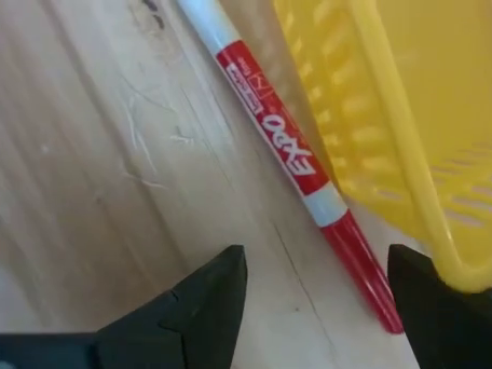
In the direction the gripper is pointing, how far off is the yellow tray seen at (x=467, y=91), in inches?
1.3
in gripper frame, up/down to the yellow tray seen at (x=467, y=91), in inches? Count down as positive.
-1.9
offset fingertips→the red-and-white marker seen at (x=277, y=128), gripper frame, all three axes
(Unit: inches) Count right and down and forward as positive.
(-0.5, -1.5, 0.0)
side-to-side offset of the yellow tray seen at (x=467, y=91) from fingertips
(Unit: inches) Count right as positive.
2.2
